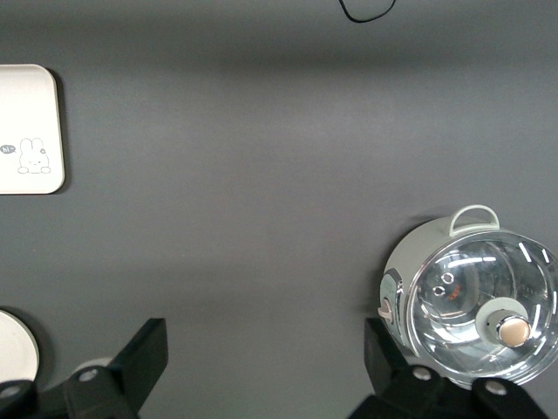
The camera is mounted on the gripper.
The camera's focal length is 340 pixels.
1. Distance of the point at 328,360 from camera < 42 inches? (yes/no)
Yes.
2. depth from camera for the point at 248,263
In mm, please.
The depth is 620 millimeters.
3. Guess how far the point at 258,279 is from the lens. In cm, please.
It's about 62 centimeters away.
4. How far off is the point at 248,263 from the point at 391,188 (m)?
The distance is about 0.29 meters.
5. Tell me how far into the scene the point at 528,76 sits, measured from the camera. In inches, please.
Maybe 22 inches.
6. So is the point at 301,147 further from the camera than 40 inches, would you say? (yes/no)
No.
